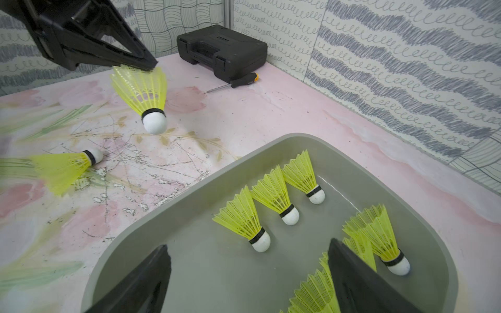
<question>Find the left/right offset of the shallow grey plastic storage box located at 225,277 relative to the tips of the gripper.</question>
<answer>Left 3.0 cm.</answer>
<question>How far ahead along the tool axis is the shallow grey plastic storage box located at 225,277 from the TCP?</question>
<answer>6.9 cm.</answer>
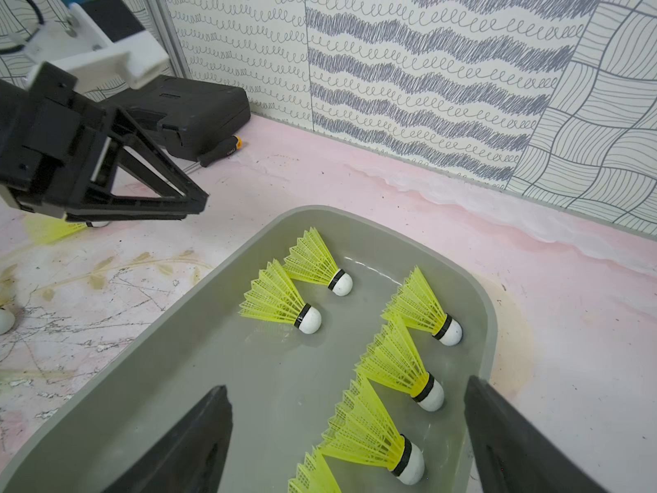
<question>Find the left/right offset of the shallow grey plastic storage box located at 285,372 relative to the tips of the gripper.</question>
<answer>Left 6.2 cm.</answer>
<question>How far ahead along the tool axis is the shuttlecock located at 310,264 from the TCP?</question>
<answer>20.4 cm.</answer>
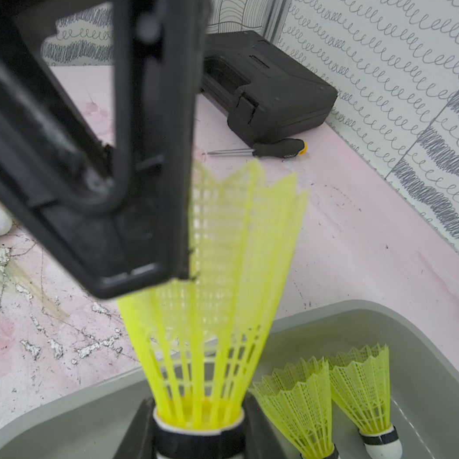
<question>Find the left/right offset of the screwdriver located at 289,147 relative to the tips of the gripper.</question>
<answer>Right 14.2 cm.</answer>
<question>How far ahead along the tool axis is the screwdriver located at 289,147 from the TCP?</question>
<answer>40.1 cm.</answer>
